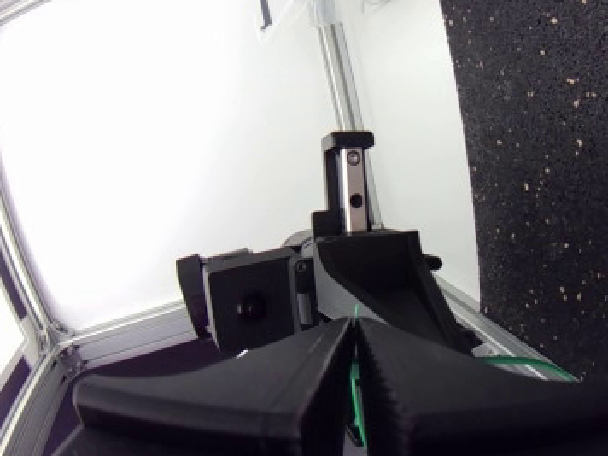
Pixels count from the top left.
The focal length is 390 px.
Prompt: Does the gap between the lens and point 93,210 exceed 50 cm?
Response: yes

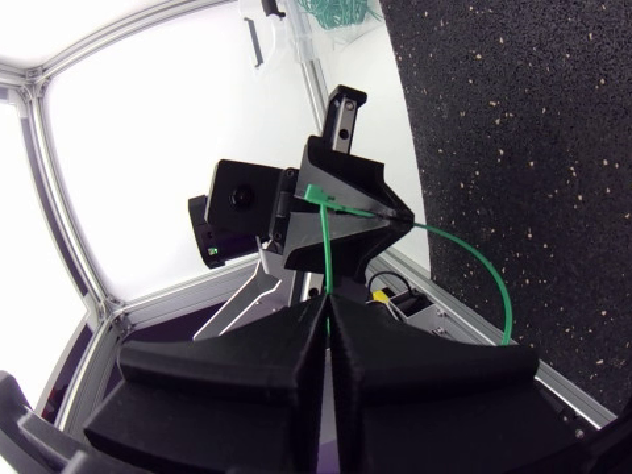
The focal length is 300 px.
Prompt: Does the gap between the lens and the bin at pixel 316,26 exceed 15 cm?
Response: yes

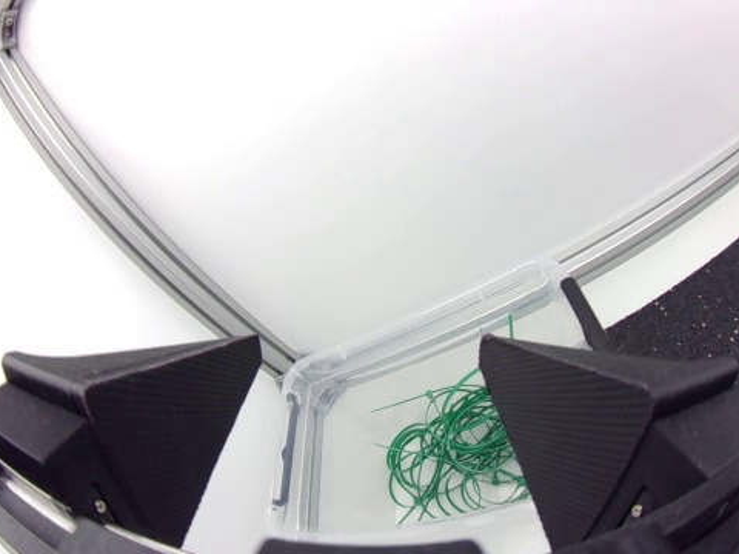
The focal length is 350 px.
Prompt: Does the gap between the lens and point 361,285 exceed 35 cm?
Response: yes

